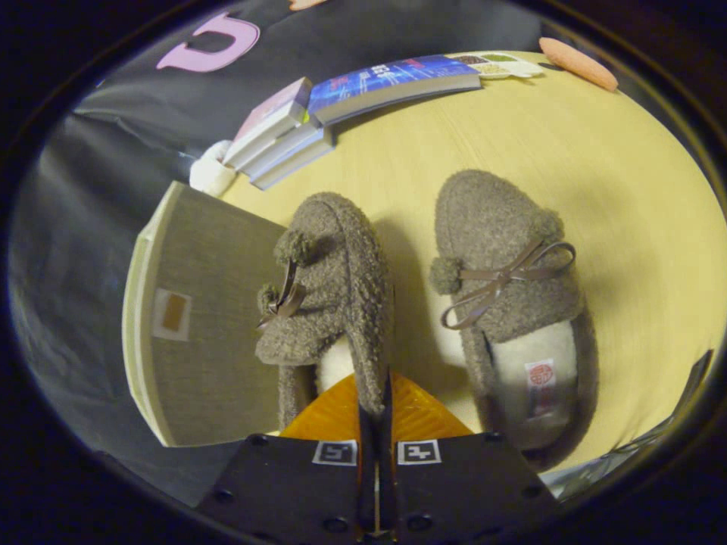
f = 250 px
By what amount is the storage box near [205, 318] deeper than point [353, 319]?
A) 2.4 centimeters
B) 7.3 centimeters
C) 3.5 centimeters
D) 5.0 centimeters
D)
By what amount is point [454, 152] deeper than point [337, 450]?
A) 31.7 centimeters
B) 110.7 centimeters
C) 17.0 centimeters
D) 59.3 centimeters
C)
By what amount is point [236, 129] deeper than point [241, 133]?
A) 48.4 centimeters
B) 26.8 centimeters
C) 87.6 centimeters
B)
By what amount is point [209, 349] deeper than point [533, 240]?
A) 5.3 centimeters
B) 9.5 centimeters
A)
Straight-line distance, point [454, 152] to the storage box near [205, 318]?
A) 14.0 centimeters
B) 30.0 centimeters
B)
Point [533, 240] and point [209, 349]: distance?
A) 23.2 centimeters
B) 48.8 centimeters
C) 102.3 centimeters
A)
